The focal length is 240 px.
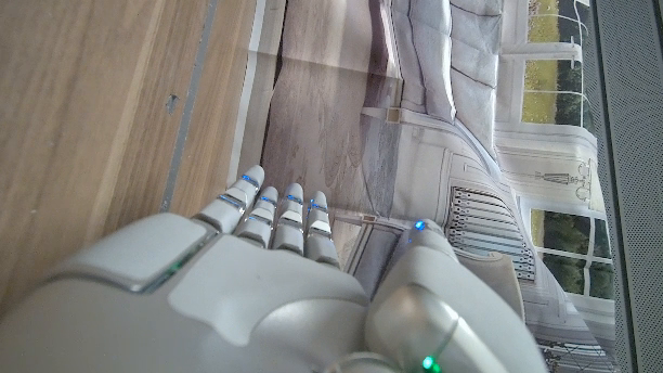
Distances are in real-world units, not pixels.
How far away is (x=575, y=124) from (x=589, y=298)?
37.0 centimetres

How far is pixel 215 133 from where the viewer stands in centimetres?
32.2

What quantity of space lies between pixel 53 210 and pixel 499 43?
0.861m

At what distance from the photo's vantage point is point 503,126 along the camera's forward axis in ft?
2.011

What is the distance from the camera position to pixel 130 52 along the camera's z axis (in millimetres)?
150

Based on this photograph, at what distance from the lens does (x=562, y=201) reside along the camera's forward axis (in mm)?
575

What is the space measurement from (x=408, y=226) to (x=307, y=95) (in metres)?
0.287

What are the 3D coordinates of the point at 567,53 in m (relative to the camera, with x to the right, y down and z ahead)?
(0.574, -0.299, 0.611)

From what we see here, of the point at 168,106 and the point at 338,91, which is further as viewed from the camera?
the point at 338,91

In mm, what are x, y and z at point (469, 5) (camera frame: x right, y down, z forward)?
(366, -444, 662)

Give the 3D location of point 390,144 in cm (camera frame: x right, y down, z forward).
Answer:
(10.7, -7.0, 44.3)

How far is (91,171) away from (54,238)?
0.035 meters

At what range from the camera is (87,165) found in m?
0.128

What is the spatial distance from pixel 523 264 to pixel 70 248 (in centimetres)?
60.8

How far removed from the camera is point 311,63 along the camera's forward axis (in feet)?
1.460

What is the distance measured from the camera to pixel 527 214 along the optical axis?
58.8 centimetres

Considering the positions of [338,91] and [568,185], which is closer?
[338,91]

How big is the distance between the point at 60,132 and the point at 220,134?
0.239 meters

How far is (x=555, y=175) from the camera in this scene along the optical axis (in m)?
0.581

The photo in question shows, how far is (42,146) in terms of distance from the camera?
0.103 meters

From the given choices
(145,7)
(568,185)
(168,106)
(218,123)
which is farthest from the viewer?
(568,185)

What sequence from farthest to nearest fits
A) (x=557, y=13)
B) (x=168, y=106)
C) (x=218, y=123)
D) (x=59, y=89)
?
(x=557, y=13)
(x=218, y=123)
(x=168, y=106)
(x=59, y=89)
